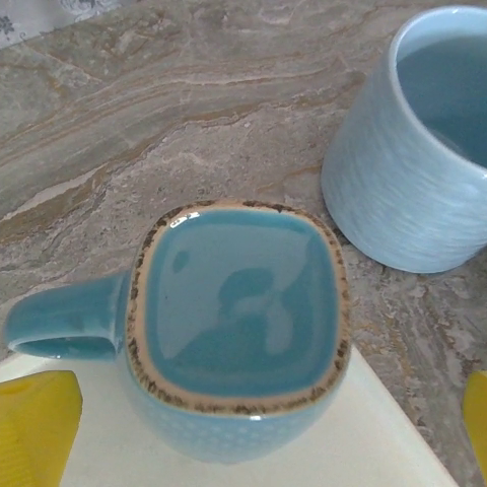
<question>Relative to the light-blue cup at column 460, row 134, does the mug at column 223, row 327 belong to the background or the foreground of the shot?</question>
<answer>The foreground</answer>
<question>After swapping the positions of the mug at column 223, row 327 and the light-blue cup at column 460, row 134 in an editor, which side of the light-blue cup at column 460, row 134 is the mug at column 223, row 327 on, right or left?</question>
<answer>Right</answer>
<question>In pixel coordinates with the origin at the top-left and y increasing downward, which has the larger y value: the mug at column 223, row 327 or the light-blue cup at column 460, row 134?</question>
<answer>The mug</answer>
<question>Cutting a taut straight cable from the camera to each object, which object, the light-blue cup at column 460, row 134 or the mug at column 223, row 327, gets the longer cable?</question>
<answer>The light-blue cup</answer>
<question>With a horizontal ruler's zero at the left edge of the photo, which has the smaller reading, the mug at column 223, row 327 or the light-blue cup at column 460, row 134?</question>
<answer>The mug</answer>
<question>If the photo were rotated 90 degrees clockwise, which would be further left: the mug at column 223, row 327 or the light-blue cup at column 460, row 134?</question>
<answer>The mug</answer>
